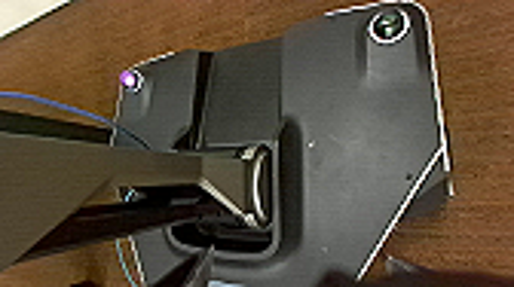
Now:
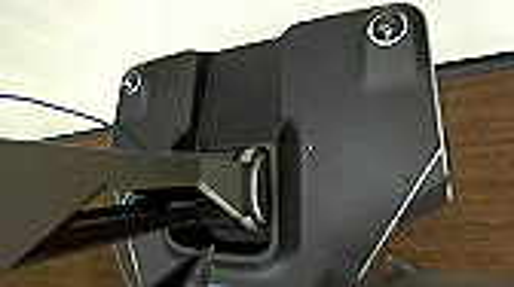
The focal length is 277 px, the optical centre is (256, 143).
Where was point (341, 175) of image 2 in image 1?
[342, 173]
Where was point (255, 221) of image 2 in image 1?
[257, 218]
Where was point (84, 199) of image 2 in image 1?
[86, 196]
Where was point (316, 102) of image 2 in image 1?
[317, 100]
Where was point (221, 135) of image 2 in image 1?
[223, 134]
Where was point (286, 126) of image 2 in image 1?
[286, 125]
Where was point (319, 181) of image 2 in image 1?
[320, 179]
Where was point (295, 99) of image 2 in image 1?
[296, 97]
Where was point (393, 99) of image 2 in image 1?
[394, 96]
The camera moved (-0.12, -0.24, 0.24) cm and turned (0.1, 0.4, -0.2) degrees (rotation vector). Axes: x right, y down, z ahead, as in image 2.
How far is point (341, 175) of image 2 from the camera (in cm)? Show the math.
Match in image 1: (342, 173)
Lens distortion: small
Corrected for the turn = (342, 173) rotated by (-0.1, -0.4, 0.2) degrees = (340, 174)
Disparity in x = 340 - 341 = -1 px, too small to triangulate
Depth ≈ 40.7 cm
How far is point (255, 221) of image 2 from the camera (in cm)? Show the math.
Match in image 1: (257, 218)
Lens distortion: small
Corrected for the turn = (257, 218) rotated by (-0.1, -0.4, 0.2) degrees = (255, 219)
Disparity in y = 219 - 221 = -2 px, too small to triangulate
Depth ≈ 37.1 cm
